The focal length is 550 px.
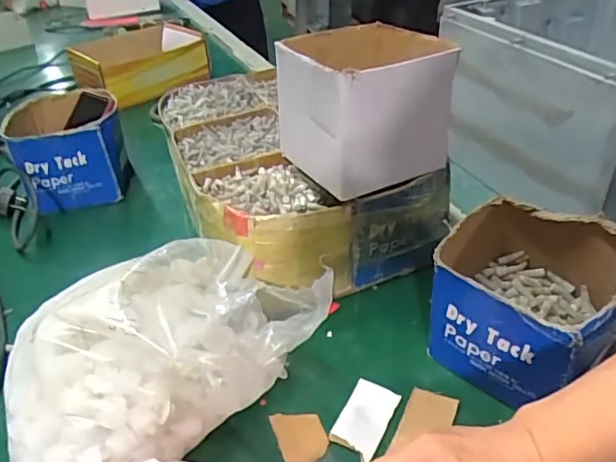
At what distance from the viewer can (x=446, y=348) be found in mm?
495

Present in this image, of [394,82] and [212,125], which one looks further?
[212,125]

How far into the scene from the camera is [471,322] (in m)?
0.45

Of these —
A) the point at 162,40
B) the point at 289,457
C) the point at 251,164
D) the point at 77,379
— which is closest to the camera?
the point at 77,379

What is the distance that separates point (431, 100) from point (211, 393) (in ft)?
1.07

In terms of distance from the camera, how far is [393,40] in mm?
579

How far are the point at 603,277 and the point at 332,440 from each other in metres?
0.28

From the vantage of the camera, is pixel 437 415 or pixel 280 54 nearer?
pixel 437 415

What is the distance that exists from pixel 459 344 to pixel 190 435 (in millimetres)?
236

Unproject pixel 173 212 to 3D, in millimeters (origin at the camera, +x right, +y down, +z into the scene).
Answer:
(-182, -24, 740)

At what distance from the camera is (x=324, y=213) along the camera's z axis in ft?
1.69

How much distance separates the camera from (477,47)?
27.58 inches

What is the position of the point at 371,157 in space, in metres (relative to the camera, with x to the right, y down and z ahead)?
(0.059, -0.069, 0.514)

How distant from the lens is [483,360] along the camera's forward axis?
0.47m

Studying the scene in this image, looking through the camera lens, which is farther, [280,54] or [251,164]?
[251,164]

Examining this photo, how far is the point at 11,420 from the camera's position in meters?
0.40

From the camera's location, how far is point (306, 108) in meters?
0.51

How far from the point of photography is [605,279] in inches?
19.53

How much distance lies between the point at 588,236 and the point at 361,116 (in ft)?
0.74

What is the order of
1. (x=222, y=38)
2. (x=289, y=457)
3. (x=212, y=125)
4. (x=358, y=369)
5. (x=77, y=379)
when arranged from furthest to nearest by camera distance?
(x=222, y=38)
(x=212, y=125)
(x=358, y=369)
(x=289, y=457)
(x=77, y=379)

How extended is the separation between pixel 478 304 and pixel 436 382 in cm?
10.4

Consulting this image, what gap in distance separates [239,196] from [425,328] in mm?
231

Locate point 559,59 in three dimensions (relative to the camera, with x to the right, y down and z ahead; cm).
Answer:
(27.6, -18.8, 60.8)
